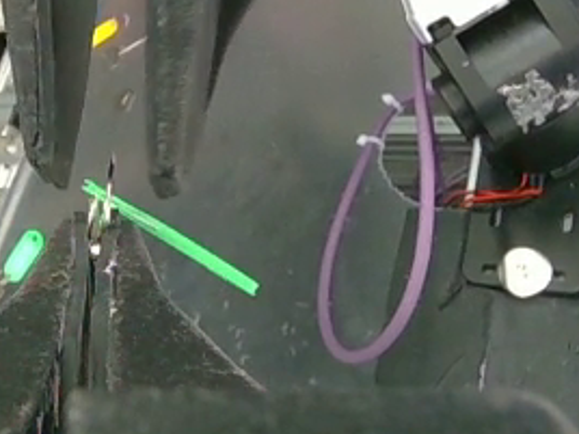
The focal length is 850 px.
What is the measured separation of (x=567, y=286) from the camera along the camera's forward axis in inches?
20.24

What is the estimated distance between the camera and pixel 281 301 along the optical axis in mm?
590

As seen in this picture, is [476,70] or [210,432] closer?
[210,432]

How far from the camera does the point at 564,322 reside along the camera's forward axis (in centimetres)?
51.2

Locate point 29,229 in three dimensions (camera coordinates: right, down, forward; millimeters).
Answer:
(-225, 12, 715)

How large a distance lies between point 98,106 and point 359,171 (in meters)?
0.275

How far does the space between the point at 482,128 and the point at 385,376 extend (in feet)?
0.551

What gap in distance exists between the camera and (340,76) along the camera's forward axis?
0.650m

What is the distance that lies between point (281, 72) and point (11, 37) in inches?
22.26

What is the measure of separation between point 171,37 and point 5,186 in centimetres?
68.5

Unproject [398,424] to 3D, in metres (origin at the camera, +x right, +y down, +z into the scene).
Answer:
(0.004, 0.008, 0.035)

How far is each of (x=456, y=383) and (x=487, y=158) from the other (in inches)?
5.47

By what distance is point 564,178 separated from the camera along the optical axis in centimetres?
53.9

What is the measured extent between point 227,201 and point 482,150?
0.190 m

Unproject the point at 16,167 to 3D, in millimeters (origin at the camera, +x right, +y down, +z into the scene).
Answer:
(-253, -45, 762)

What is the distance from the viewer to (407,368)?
53.9 centimetres

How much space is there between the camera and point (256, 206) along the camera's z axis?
63.4 centimetres

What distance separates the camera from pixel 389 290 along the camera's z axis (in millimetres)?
562

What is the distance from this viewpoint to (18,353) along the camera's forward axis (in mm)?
85
